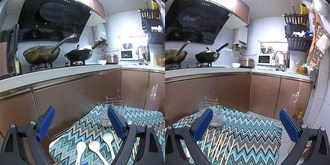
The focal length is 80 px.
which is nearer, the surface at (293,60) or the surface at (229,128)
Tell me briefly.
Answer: Should be the surface at (229,128).
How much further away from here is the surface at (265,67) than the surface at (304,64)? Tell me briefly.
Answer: The surface at (265,67) is farther by 81.2 cm.
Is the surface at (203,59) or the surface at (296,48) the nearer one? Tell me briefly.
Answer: Pretty sure it's the surface at (203,59).
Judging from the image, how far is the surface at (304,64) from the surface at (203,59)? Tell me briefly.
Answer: My estimate is 122.2 cm.
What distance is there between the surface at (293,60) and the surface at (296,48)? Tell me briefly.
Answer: Estimated: 26.9 cm.
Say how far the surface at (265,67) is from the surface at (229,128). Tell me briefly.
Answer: About 142.7 cm apart.
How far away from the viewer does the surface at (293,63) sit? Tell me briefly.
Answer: 129.1 cm, roughly.
